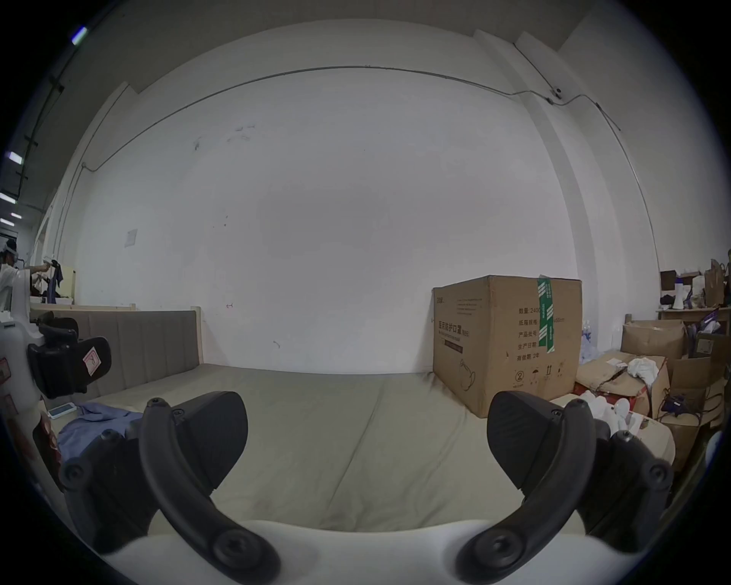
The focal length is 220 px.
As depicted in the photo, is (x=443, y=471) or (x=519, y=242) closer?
(x=443, y=471)

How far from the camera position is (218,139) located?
128.0 cm

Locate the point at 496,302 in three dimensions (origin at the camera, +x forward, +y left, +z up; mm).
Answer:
(625, -430, -32)

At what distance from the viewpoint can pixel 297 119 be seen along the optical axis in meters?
1.305

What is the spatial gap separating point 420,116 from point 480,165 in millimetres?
615

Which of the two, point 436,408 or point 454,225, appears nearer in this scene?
point 436,408

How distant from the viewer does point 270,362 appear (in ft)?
3.912

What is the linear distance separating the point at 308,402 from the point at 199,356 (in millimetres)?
946

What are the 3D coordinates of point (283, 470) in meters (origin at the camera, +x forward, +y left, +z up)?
(0.371, 0.191, -0.416)

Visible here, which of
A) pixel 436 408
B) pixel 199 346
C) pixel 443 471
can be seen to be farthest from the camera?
pixel 199 346

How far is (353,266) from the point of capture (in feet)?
4.075

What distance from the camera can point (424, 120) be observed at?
1317mm

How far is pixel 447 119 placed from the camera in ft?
4.329

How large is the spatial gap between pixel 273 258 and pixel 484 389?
126.5cm

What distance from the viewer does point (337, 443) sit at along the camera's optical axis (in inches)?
20.16

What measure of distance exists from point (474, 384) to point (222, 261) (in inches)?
60.79

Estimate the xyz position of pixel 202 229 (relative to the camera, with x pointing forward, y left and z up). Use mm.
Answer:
(1230, 1176, 454)

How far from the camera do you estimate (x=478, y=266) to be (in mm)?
1253

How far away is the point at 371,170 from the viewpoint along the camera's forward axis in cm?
128.3

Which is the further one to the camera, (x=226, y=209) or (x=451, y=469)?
(x=226, y=209)

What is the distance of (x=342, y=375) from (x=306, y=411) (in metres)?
0.465

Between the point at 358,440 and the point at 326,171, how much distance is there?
57.38 inches

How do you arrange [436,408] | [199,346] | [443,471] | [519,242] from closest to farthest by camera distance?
[443,471], [436,408], [199,346], [519,242]
